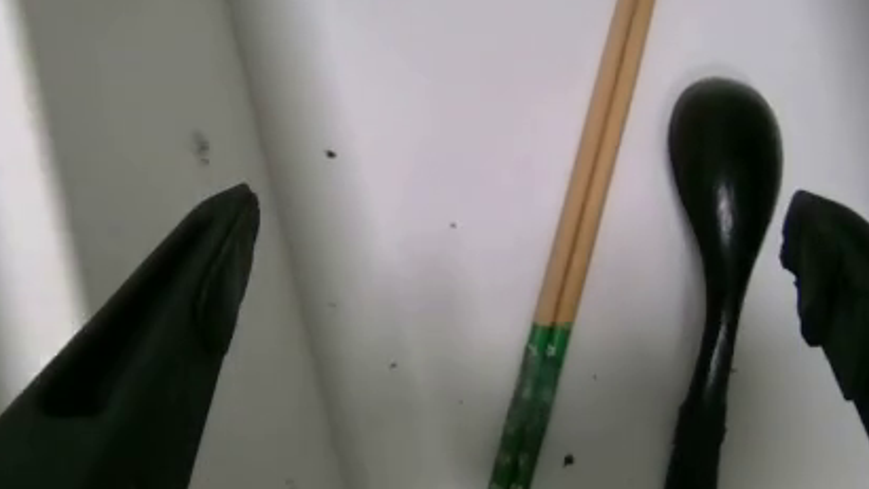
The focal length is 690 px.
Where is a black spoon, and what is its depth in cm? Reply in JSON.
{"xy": [722, 132], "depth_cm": 21.9}
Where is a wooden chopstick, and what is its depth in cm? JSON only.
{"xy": [622, 15], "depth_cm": 22.7}
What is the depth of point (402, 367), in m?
0.242
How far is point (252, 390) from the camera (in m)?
0.189
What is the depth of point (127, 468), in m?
0.074
